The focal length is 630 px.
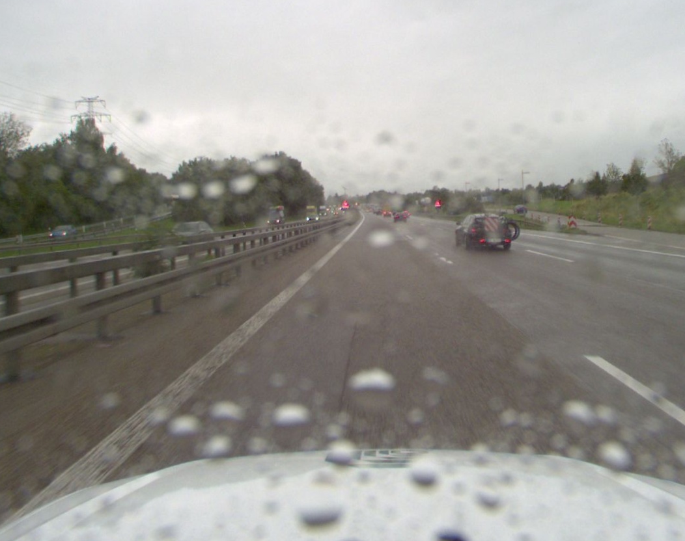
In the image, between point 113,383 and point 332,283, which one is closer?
point 113,383

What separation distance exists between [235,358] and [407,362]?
1.82 m

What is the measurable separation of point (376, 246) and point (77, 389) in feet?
78.2

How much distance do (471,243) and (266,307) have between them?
14.9m

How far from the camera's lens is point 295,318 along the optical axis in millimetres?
9374

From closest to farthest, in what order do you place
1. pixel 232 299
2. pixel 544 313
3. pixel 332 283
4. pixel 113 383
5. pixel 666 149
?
pixel 113 383, pixel 544 313, pixel 232 299, pixel 332 283, pixel 666 149

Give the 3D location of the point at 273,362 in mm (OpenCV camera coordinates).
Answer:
(-697, 920, 6679)

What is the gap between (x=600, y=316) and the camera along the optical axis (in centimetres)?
895

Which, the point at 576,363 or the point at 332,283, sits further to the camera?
the point at 332,283

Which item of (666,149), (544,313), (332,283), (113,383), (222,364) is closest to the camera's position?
(113,383)

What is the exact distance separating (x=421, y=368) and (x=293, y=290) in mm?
6706

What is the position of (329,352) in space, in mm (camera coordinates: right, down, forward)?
(-127, 877, 7073)

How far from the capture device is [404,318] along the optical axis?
30.1ft

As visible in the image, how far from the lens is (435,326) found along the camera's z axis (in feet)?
28.0

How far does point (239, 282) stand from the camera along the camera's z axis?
1473cm

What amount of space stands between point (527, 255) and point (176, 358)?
16.5 meters

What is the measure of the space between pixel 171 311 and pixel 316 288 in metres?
3.75

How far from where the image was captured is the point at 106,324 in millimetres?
8249

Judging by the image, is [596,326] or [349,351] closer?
[349,351]

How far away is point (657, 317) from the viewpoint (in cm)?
882

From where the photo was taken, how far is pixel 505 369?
6.12 m

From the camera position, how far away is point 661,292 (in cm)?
1127

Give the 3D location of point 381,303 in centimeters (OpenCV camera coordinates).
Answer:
(68, 52, 1063)
